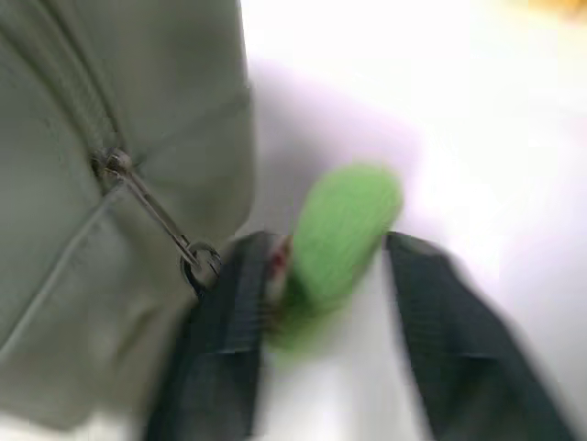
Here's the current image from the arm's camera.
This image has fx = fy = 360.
the spot at pixel <57, 130> camera range - 6.8 centimetres
depth to the green plush keychain near <339, 234> - 8.8 centimetres
the spot at pixel <161, 204> farther than the spot at pixel <56, 178> by - 2.3 centimetres
camera depth of the spot at pixel <390, 208> - 9.4 centimetres
